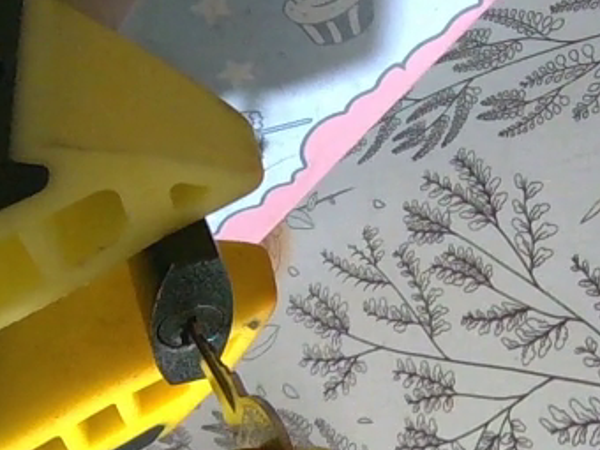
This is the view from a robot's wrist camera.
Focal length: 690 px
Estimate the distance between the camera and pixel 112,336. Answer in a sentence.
Pixel 112,336 sits about 11.9 cm away.

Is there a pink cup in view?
no

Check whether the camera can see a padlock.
yes

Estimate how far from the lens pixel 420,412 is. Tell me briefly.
Roughly 18.0 cm from the viewpoint.

